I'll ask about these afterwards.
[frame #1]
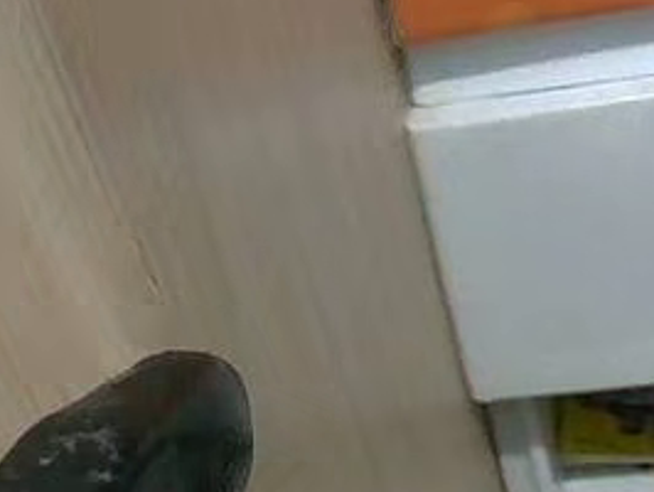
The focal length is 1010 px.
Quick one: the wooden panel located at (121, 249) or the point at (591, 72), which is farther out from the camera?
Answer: the point at (591, 72)
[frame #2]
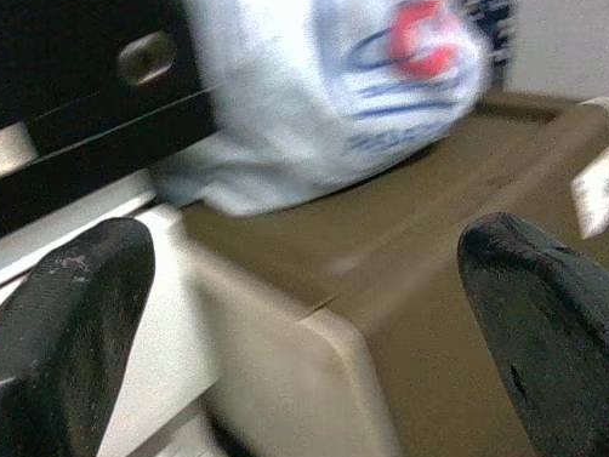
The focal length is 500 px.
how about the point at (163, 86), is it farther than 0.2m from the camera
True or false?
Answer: true
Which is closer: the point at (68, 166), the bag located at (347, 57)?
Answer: the point at (68, 166)
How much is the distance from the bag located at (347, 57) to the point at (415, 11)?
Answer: around 0.062m
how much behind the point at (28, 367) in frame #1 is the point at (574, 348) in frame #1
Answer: around 0.288m
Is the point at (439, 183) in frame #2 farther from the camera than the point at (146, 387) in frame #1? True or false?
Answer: true
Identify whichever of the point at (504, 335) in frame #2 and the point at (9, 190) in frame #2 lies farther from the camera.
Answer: the point at (9, 190) in frame #2
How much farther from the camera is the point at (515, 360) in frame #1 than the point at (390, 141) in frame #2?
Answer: 0.080m
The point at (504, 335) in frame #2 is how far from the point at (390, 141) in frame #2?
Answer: around 0.307m
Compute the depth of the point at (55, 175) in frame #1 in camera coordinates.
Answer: around 0.151m
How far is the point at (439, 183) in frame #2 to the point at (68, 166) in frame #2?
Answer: around 0.258m
